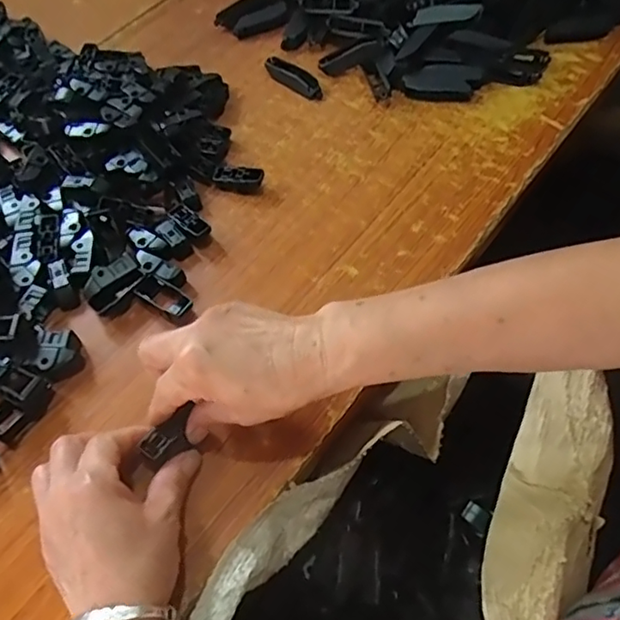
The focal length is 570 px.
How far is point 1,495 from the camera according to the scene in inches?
16.09

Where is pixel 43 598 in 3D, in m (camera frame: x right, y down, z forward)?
(-0.173, 0.187, 0.372)

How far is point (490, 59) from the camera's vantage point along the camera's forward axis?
585mm

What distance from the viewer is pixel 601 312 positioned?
0.991 ft

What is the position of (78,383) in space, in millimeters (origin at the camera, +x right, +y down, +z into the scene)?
(-182, 58, 452)

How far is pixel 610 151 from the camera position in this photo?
748mm

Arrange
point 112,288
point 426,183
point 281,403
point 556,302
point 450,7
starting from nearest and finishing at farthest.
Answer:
point 556,302 < point 281,403 < point 112,288 < point 426,183 < point 450,7

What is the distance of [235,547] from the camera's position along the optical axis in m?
0.376

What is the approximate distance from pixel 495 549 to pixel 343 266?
24.4 centimetres

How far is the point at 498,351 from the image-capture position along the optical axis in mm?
328

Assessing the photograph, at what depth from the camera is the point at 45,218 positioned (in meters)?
0.515

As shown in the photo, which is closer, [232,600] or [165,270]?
[232,600]

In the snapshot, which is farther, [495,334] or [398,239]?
[398,239]

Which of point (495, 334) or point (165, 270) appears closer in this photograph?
point (495, 334)

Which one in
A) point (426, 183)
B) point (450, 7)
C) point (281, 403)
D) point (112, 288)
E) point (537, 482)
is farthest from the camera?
point (450, 7)

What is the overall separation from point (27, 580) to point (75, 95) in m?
0.433

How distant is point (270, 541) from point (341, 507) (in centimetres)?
11.1

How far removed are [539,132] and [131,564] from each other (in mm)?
509

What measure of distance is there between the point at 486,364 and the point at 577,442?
132mm

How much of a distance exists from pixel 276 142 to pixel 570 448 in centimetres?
38.3

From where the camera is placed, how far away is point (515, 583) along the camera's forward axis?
34.6 cm

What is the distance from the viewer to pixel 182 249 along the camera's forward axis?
0.507 meters

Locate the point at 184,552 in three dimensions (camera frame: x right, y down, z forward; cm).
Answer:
(-8.3, 16.0, 37.9)
